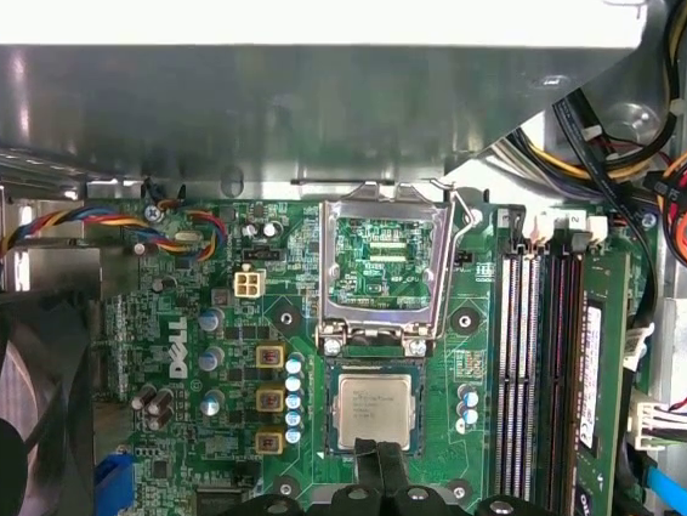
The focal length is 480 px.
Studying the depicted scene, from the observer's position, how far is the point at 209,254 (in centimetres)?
20.0

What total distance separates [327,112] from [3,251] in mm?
102

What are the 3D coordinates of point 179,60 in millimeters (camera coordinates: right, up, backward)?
(-22, 27, -65)

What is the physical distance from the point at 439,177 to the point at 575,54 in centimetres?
13.2

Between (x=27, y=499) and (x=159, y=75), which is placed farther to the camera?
(x=27, y=499)

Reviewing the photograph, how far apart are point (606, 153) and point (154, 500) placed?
0.247 meters

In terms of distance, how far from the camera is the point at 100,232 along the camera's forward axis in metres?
0.186

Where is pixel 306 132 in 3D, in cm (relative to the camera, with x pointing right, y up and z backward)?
(-0.8, 2.9, -11.1)

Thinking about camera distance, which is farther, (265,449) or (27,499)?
(265,449)

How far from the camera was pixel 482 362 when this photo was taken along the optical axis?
0.663 ft

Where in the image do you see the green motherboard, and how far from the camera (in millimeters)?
(194, 459), 206 millimeters

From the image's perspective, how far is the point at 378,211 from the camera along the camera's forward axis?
0.563ft

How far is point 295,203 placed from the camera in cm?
20.1

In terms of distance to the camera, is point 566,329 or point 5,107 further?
point 566,329

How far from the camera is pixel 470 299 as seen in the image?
0.661 ft

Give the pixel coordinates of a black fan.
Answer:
[11,423]

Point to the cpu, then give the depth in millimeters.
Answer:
[373,410], 198 millimeters

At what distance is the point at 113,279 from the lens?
0.601ft

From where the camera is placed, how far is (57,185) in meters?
0.192

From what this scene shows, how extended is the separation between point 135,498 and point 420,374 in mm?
136
